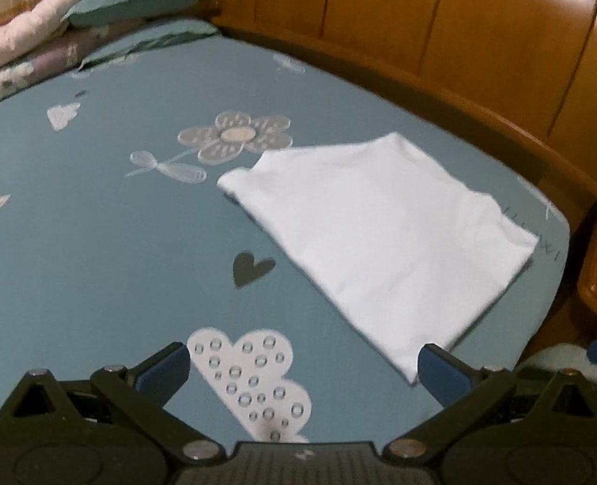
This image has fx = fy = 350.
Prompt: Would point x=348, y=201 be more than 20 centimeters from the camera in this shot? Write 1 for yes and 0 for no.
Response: 1

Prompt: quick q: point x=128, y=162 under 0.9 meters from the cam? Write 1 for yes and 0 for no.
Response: 1

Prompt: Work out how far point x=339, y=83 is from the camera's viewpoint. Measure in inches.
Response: 26.2 inches

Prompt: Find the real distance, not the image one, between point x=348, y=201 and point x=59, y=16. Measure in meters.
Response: 0.907 meters

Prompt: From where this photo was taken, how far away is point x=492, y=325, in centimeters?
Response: 28.5 centimeters

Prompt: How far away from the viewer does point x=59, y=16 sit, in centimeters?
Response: 61.1 centimeters

